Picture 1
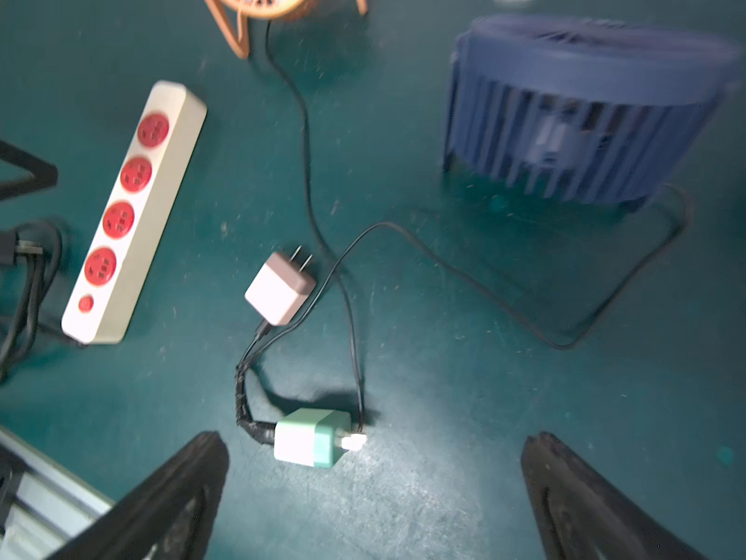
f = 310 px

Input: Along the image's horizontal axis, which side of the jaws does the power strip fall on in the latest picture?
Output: left
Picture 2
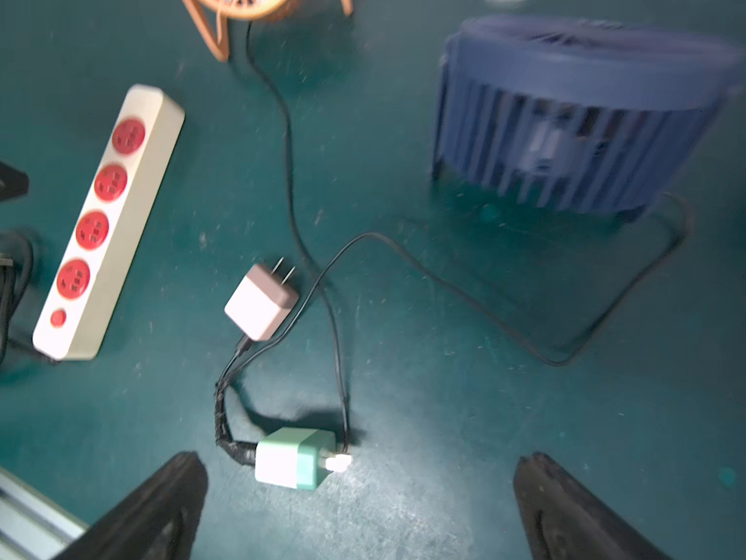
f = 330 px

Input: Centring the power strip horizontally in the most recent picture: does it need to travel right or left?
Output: right
